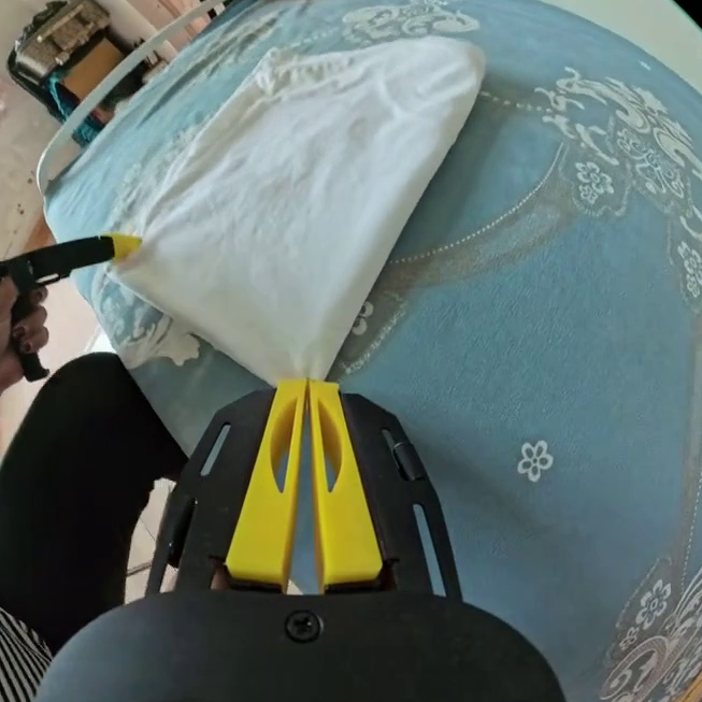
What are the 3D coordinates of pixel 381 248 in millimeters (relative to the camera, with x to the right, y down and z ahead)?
(30, -97, 280)

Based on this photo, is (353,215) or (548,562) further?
(353,215)

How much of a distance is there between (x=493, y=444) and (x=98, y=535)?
454 mm

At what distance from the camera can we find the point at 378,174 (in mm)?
289

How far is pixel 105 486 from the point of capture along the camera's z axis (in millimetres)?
263

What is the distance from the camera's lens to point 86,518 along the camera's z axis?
23.0cm

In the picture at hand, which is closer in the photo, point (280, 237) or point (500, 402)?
point (500, 402)

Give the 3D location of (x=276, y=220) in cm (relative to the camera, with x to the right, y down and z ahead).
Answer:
(-7.6, -14.2, 30.5)

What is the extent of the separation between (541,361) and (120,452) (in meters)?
0.460

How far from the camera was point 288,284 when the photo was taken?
29.1cm

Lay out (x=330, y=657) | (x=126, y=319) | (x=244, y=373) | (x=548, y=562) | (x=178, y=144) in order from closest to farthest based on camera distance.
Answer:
(x=330, y=657)
(x=548, y=562)
(x=244, y=373)
(x=126, y=319)
(x=178, y=144)

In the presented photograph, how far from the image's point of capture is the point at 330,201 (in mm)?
296

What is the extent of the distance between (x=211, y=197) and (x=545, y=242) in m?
0.371

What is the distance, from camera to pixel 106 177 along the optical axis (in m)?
0.499

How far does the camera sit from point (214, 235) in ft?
1.027

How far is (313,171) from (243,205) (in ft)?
0.287

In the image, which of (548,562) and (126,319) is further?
(126,319)

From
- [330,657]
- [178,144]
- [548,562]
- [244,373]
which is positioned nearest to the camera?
[330,657]

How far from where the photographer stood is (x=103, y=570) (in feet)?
0.760

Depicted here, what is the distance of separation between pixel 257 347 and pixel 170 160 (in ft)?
1.462

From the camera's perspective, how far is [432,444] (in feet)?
0.743

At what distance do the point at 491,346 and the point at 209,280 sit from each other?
0.936ft

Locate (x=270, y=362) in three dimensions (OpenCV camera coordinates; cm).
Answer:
(-7.4, 1.0, 26.8)
